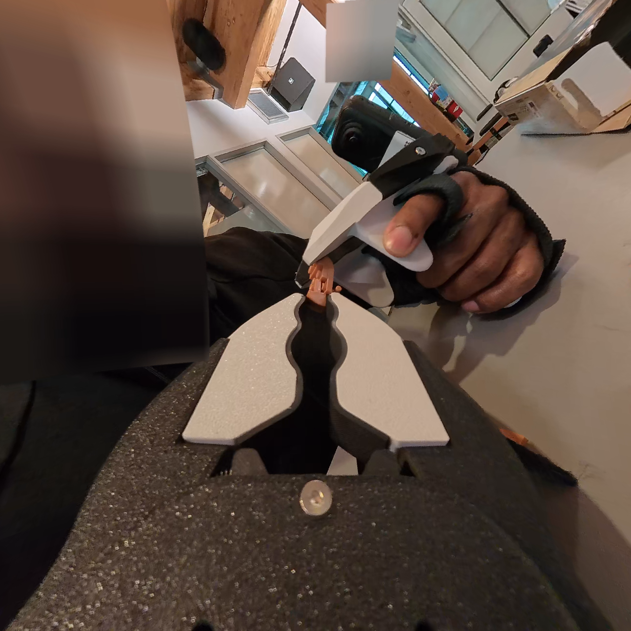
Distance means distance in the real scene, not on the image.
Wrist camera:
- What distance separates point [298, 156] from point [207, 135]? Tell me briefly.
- The distance from point [298, 156] to point [207, 135] is 1.14 m.
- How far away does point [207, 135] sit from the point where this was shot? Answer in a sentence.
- The estimated depth of point [207, 135] from the camera is 2.73 m.
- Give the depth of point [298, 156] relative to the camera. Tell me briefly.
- Measured from the camera, point [298, 156] is 3.42 m away.
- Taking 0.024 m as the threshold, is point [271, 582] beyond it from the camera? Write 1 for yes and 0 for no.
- 1
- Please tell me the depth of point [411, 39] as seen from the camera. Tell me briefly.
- The image puts point [411, 39] at a depth of 4.70 m.
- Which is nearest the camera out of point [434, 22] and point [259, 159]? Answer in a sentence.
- Checking point [434, 22] against point [259, 159], the one with less depth is point [259, 159].
